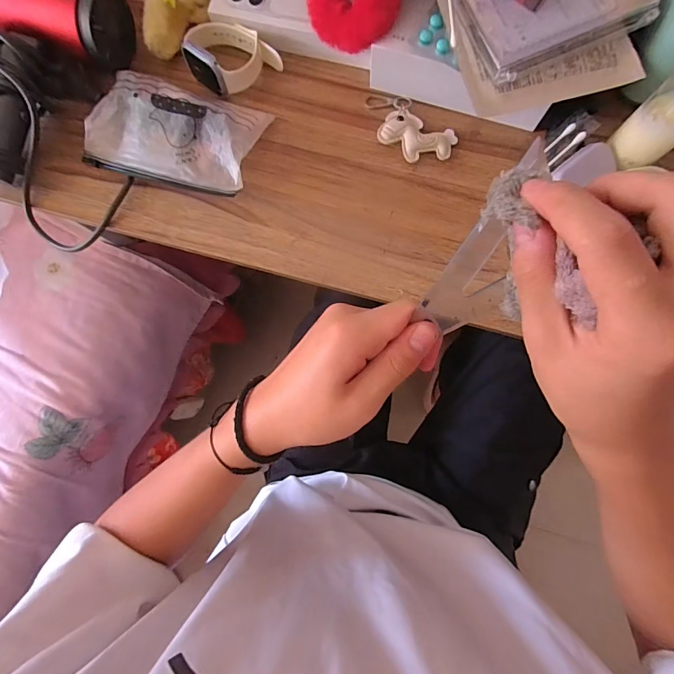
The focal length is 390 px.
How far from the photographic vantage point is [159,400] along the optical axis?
69.6cm

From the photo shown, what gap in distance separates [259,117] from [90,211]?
194 millimetres

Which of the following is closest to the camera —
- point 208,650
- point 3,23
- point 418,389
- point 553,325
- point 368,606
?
point 553,325

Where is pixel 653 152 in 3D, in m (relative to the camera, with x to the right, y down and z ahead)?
(0.260, -0.151, 0.317)

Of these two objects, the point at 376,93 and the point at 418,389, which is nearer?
the point at 376,93

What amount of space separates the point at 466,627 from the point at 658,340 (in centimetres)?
23.4

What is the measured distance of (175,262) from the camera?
2.082ft

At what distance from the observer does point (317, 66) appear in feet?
1.275

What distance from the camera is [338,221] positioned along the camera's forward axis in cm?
36.7

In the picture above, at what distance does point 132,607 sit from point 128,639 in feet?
0.124

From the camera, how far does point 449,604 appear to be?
0.917ft

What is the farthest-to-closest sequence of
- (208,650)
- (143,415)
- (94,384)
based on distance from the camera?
(143,415) > (94,384) > (208,650)

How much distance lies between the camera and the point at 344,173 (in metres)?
0.372

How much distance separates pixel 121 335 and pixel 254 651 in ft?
1.627

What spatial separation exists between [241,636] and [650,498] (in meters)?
0.236

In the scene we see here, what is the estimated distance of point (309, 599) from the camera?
26.6cm

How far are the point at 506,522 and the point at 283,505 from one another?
280 mm

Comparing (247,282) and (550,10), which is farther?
(247,282)

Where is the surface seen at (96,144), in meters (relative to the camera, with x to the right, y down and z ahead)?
(-0.235, -0.188, 0.378)

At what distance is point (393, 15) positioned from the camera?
12.82 inches

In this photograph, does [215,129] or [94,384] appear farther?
[94,384]

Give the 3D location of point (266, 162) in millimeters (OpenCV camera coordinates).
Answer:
(-69, -170, 377)

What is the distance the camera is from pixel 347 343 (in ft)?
0.677
